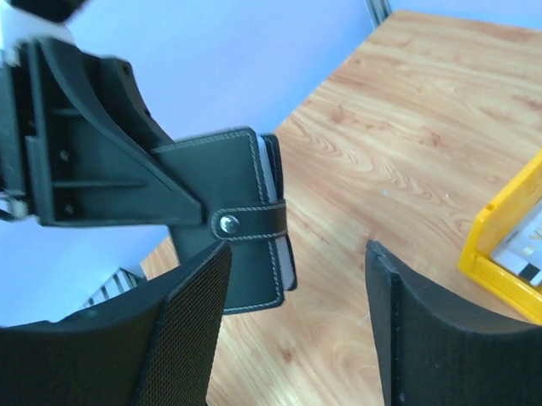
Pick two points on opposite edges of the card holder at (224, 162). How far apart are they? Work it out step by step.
Real size ≈ 10.3 cm
Edges: (211, 134), (248, 310)
Size in pixels = √((248 − 211)² + (310 − 134)²) = 180 px
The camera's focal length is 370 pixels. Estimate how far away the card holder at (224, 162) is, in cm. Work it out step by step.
Distance = focal length × real size / size in pixels = 370 × 10.3 / 180 = 21.2 cm
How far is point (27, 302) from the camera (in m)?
0.598
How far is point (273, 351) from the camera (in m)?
0.452
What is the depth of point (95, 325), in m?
0.063
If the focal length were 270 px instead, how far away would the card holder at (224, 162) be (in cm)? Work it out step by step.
Distance = focal length × real size / size in pixels = 270 × 10.3 / 180 = 15.4 cm
